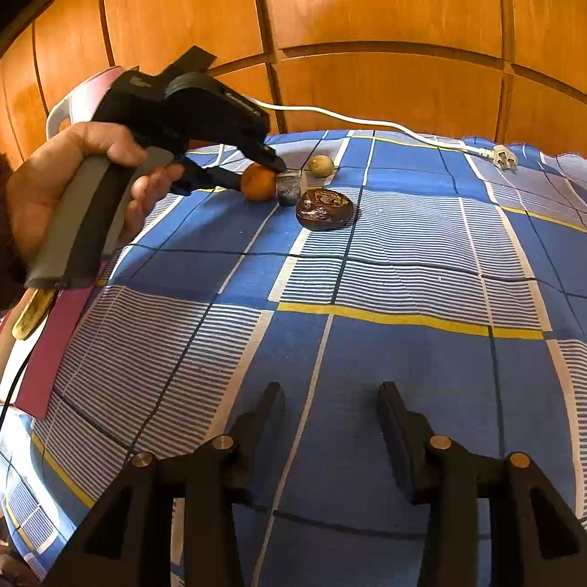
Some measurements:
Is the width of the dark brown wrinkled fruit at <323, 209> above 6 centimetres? No
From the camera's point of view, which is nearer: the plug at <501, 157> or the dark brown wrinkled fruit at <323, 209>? dark brown wrinkled fruit
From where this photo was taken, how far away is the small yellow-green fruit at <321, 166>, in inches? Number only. 10.3
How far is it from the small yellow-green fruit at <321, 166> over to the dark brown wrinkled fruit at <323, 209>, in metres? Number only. 0.100
